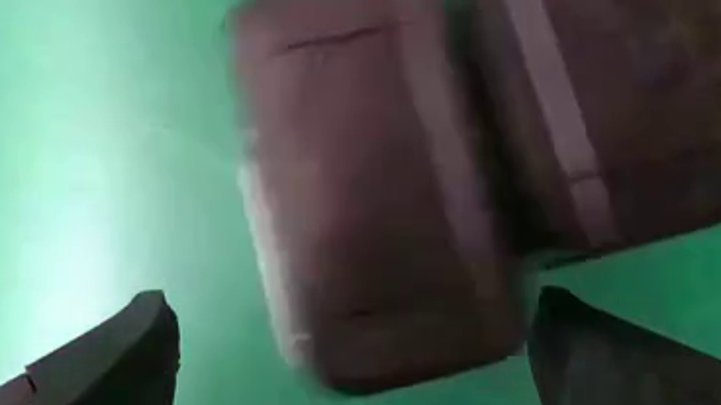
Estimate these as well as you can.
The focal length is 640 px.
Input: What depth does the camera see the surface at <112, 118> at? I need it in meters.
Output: 0.165
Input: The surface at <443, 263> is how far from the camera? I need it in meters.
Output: 0.086
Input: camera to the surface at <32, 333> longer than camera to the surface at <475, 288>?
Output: yes
